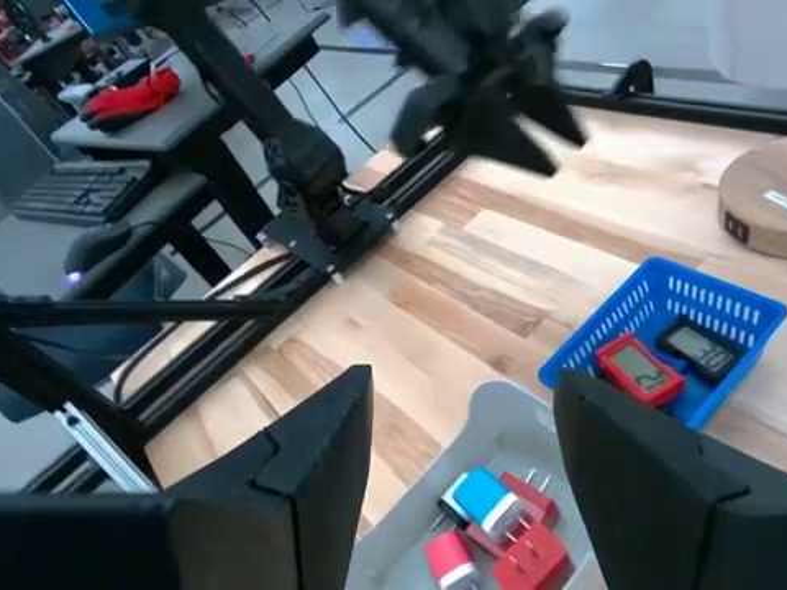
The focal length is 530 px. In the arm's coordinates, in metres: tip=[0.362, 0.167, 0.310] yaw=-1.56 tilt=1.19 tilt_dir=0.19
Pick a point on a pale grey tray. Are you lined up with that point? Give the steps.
Pale grey tray: pixel (504, 453)
Spot straight below the gripper: below the image
Error right in the image ≈ -0.069 m
Error up in the image ≈ 0.161 m
Image right, in the arm's axes = (cos(yaw), sin(yaw)) = (cos(-1.56), sin(-1.56)) = (0.011, -1.000)
Image up, in the arm's axes = (-sin(yaw), cos(yaw)) = (1.000, 0.011)
Move = error right · image right + error up · image up = -0.069 · (0.011, -1.000) + 0.161 · (1.000, 0.011) = (0.160, 0.071) m
Target = tip + move = (0.362, 0.167) + (0.160, 0.071) = (0.522, 0.238) m
Length of the move = √(0.160² + 0.071²) = 0.175 m
Lined up (within 0.02 m)? 0.175 ≥ 0.02, so no
